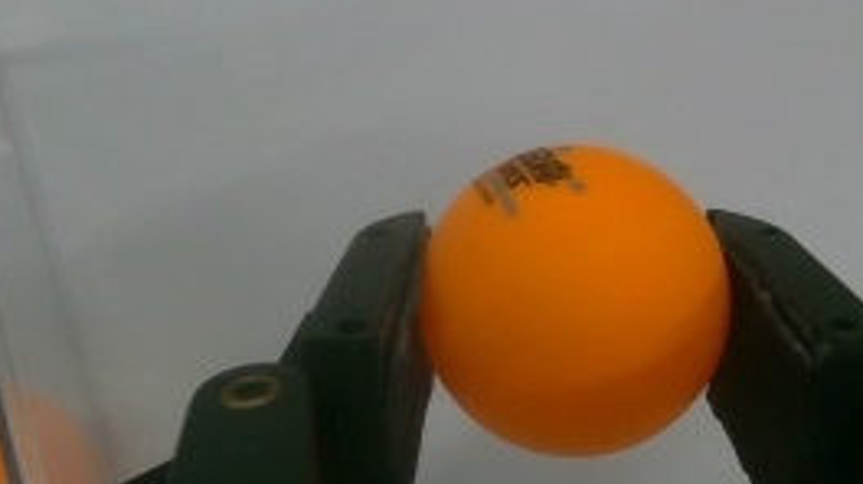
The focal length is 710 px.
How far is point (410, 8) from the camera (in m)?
0.233
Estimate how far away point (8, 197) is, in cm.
17.3
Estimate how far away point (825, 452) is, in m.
0.070
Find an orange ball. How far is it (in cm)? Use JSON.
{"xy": [576, 269], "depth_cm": 6.6}
